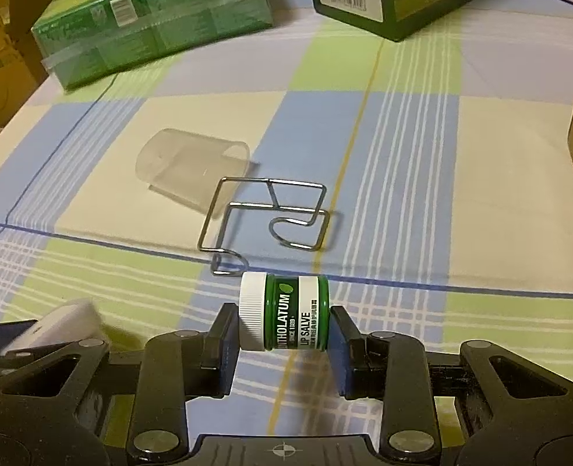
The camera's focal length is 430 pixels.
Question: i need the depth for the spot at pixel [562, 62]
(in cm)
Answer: 32.2

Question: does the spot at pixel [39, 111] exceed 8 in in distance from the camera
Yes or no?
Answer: yes

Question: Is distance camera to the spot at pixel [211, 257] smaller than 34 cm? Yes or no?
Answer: yes

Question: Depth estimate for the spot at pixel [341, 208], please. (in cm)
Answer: 27.4

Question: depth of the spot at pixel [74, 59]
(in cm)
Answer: 42.4

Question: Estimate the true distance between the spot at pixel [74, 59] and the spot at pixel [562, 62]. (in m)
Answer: 0.507

